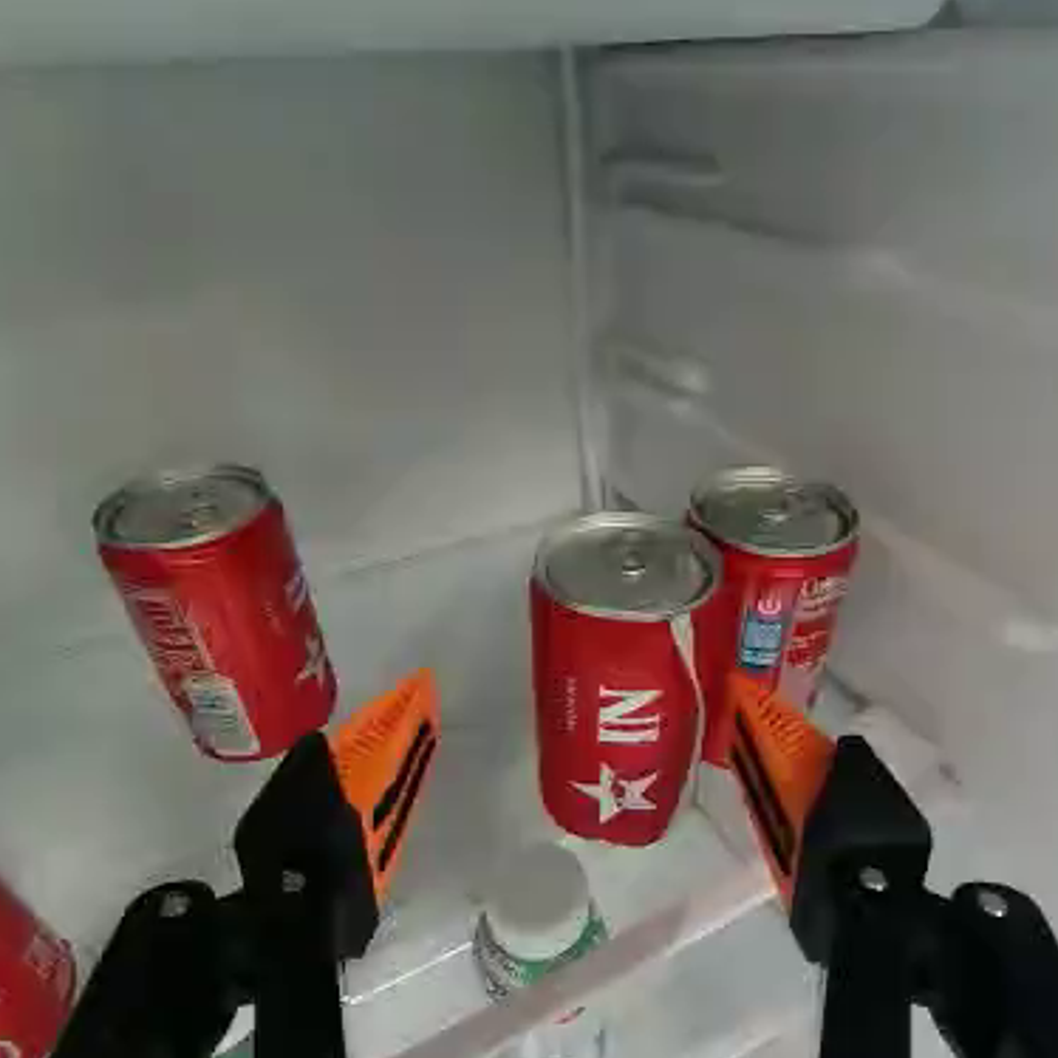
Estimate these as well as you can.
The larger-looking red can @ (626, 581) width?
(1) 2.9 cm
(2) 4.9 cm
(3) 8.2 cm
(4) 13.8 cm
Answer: 2
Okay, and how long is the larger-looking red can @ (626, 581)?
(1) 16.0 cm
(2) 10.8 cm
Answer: 2
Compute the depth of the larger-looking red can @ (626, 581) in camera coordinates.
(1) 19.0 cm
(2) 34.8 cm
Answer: 1
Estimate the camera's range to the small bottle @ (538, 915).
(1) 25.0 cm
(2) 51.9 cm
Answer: 1
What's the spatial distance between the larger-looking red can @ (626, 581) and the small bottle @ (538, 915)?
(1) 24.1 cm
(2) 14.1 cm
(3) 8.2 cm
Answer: 2
